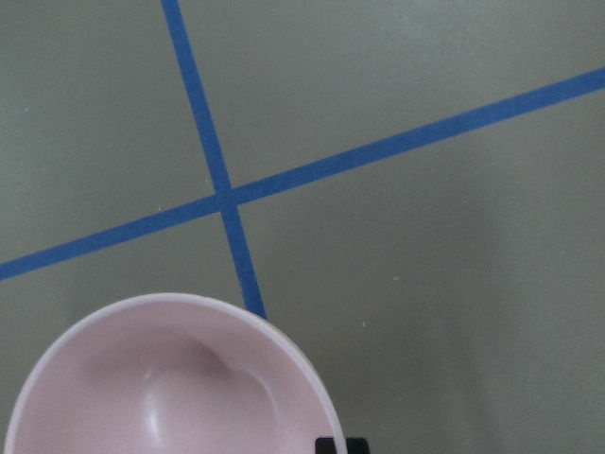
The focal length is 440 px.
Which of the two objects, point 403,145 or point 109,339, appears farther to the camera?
point 403,145

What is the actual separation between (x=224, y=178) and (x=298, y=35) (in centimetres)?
8.8

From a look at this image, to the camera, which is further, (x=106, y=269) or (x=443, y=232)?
(x=106, y=269)

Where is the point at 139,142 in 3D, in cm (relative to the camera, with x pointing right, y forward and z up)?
(-9.5, 25.3, 4.8)

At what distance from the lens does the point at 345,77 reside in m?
0.232

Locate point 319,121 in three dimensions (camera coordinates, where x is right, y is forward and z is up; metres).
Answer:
(0.009, 0.233, 0.056)

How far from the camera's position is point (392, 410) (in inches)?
8.52

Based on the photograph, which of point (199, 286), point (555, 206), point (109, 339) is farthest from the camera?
point (199, 286)

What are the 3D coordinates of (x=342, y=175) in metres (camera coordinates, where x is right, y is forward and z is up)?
(0.021, 0.229, 0.026)

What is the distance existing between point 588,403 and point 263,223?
178 mm

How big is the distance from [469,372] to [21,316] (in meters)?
0.255

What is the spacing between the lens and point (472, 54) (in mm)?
217

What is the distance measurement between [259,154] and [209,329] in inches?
3.90

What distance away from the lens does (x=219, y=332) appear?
18.9 cm

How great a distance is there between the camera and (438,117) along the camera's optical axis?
0.722 ft

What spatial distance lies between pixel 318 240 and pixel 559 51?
0.149 meters

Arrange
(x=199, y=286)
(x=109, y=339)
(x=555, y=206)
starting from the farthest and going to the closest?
(x=199, y=286), (x=555, y=206), (x=109, y=339)

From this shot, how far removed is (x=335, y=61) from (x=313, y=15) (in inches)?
1.16

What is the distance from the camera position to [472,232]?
0.214 metres

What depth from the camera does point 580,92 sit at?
0.679 ft

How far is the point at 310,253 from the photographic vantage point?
0.753 ft

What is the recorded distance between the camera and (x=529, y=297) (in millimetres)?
207

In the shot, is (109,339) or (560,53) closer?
(109,339)
